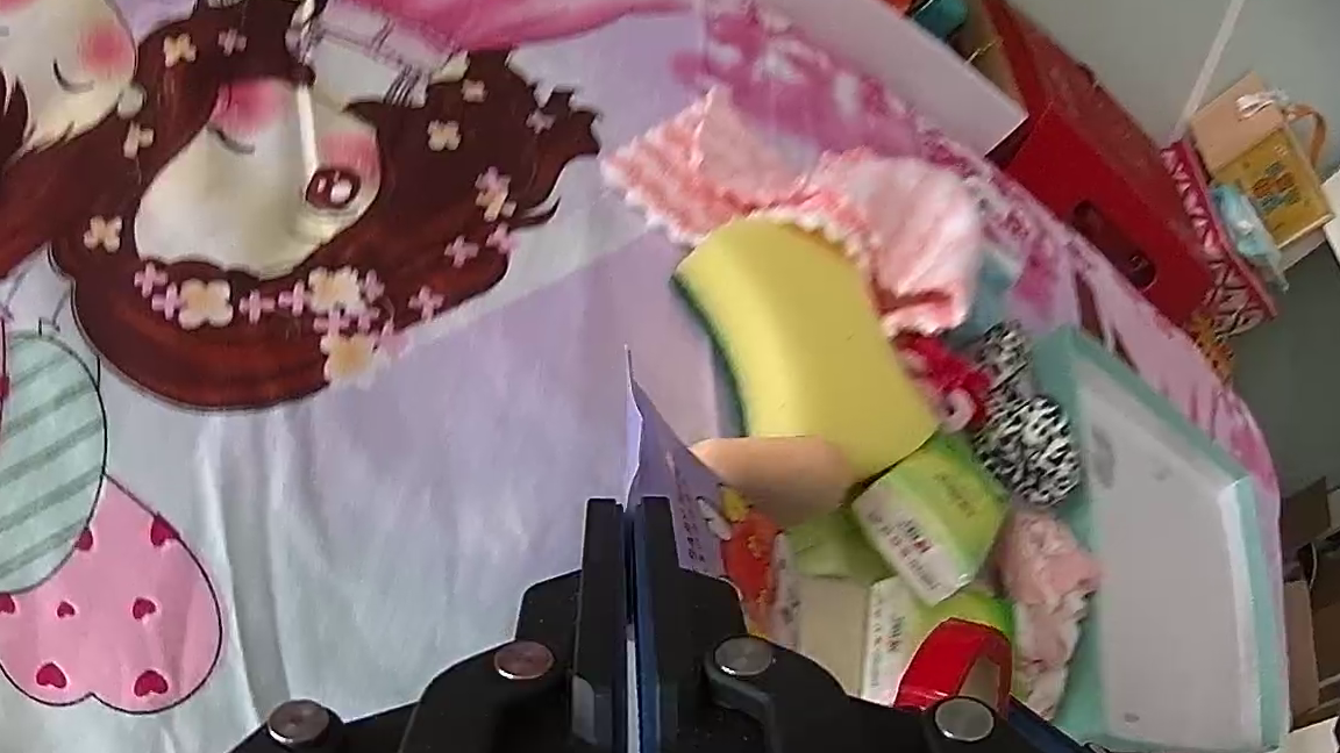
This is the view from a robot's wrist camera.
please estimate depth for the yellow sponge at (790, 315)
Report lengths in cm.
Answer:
23.2 centimetres
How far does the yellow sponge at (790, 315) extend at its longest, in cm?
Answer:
9.8 centimetres
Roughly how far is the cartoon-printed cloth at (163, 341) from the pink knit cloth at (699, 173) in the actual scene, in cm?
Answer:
20.4 centimetres
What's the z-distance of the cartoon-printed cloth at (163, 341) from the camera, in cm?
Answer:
17.1 centimetres
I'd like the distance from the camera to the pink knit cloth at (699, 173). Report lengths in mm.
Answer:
280 millimetres
